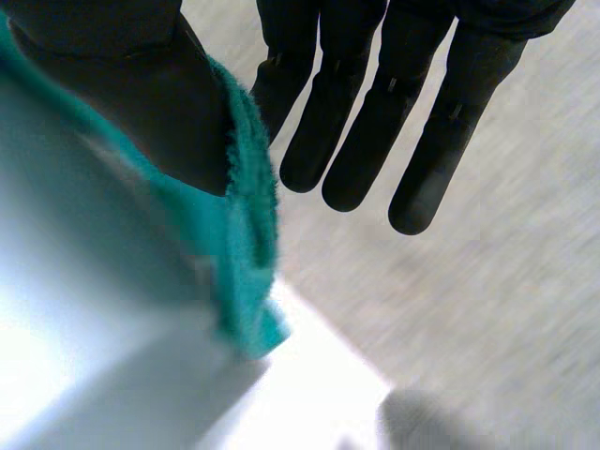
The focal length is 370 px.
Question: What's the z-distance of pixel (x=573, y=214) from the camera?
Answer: 40.4 centimeters

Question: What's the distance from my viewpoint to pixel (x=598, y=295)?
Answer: 41.5 centimeters

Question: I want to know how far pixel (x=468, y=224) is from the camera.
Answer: 43.6 centimeters

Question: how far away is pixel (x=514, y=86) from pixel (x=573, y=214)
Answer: 15.5 centimeters

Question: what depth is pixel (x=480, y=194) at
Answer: 42.6 centimeters

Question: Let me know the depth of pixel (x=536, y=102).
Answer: 39.3 centimeters

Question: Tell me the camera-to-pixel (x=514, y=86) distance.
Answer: 39.6 centimeters

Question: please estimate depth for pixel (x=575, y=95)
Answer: 38.3 centimeters

